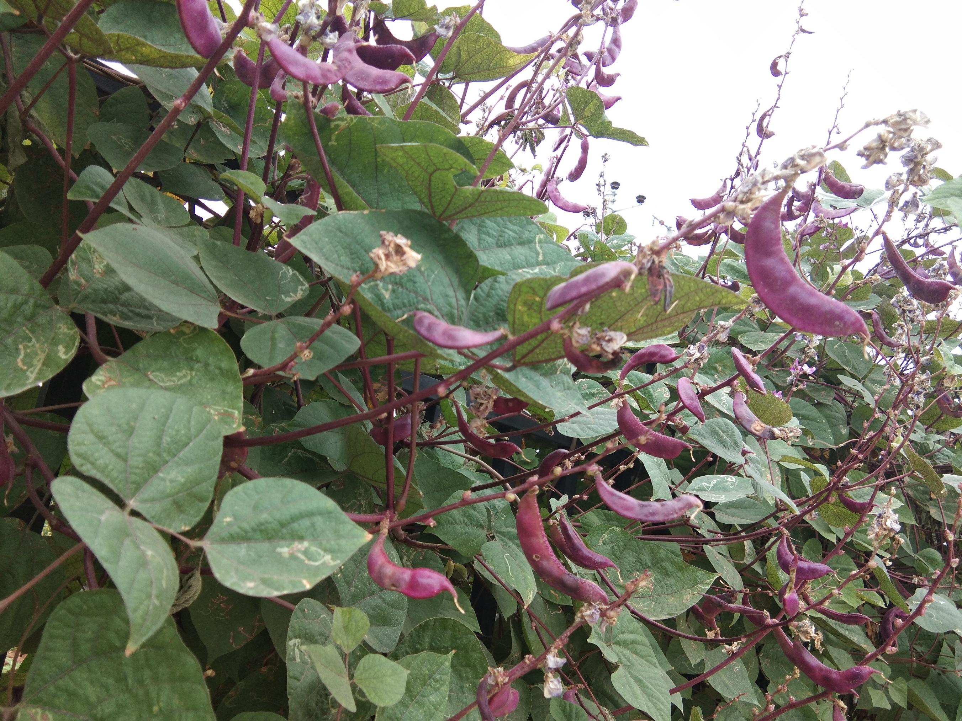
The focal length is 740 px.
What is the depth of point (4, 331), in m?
0.387
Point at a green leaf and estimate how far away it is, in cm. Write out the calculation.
Position in the image: (610, 310)
Opposite edges: (508, 322), (741, 299)
Apparent size = √((741 − 508)² + (322 − 299)²) = 234 px
Physical size ≈ 11.8 cm
Distance from the camera = focal length × physical size ÷ apparent size = 740 × 11.8 ÷ 234 = 37.3 cm
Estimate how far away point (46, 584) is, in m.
0.467
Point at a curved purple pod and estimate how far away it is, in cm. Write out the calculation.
Position in the image: (789, 282)
Opposite edges: (749, 224), (833, 334)
Apparent size = √((833 − 749)² + (334 − 224)²) = 138 px
Physical size ≈ 7.3 cm
Distance from the camera = focal length × physical size ÷ apparent size = 740 × 7.3 ÷ 138 = 39.1 cm
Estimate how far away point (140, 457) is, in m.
0.336
